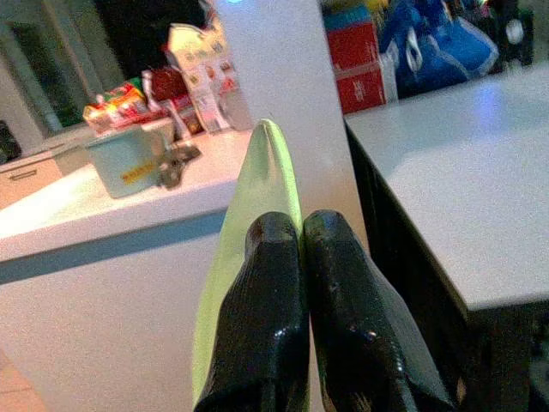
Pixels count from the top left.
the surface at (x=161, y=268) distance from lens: 528 mm
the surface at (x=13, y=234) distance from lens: 523 mm
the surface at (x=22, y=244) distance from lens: 523 mm
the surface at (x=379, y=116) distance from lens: 847 mm
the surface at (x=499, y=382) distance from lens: 353 mm
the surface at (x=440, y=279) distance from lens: 288 mm
